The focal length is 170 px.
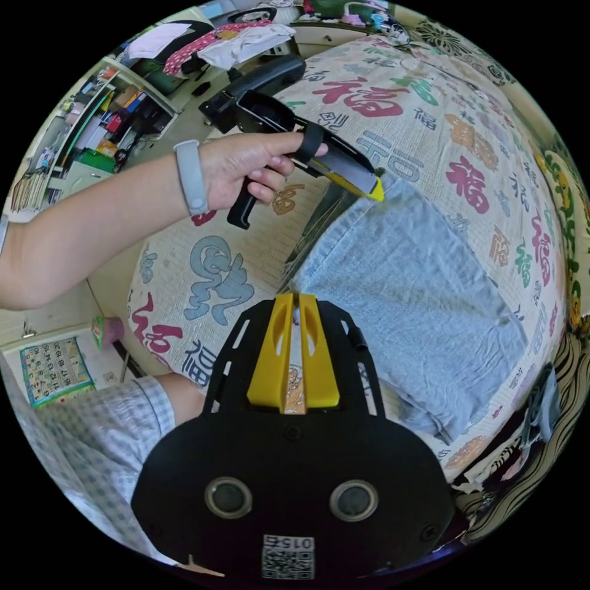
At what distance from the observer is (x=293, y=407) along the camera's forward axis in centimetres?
21.0

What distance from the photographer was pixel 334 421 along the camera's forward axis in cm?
4.8

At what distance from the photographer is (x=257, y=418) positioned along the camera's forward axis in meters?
0.049
